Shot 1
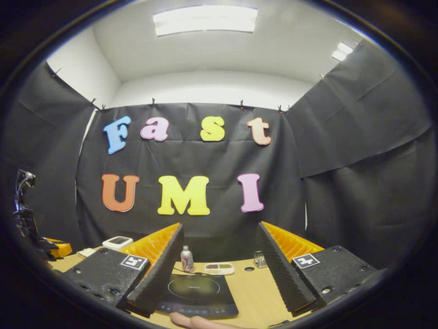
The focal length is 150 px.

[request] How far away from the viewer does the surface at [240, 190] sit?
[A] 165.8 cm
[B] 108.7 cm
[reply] [B]
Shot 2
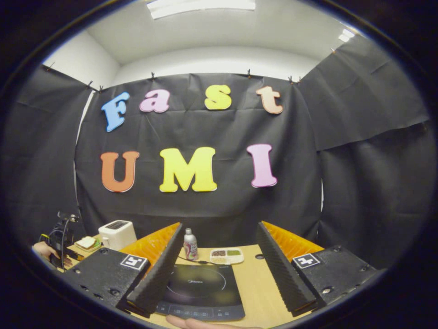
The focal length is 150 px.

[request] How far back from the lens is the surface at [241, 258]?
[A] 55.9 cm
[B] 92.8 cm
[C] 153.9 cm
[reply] [A]
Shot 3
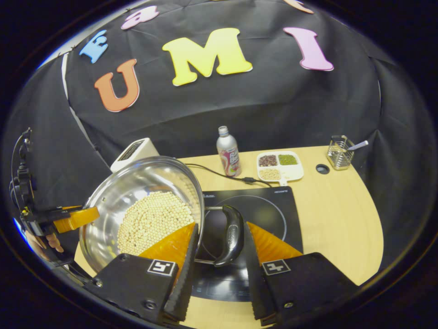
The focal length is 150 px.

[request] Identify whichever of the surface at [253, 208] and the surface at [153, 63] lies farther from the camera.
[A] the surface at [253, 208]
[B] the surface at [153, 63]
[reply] [B]
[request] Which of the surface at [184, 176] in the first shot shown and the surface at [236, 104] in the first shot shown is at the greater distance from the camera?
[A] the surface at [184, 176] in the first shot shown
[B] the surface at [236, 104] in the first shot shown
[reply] [B]
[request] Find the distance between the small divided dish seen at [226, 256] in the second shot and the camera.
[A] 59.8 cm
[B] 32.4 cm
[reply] [A]
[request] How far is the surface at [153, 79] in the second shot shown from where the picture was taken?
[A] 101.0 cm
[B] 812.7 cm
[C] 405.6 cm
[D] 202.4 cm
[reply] [A]
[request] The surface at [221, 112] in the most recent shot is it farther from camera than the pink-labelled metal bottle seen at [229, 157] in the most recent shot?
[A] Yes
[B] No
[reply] [A]
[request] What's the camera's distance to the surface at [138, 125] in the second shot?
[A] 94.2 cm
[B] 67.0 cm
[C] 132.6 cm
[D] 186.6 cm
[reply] [A]
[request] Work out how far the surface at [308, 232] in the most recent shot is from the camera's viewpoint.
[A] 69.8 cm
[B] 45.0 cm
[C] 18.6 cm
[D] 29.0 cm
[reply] [D]
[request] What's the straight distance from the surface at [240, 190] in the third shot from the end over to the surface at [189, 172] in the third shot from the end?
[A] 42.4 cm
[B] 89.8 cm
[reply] [A]
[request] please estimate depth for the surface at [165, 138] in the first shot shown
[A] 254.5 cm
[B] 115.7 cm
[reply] [B]
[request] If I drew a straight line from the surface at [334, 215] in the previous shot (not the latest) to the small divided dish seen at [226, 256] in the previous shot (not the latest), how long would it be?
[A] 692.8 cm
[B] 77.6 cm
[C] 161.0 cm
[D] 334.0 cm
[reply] [B]
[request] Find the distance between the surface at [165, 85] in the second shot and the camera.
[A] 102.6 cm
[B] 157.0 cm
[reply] [A]
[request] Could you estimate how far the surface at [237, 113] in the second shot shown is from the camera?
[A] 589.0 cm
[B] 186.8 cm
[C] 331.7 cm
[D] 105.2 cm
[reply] [D]
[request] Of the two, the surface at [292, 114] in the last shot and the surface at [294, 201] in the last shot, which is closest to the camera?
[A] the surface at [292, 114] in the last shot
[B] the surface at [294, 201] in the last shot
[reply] [B]
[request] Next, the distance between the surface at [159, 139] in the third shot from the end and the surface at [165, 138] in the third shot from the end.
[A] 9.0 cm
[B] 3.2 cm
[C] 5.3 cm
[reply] [C]
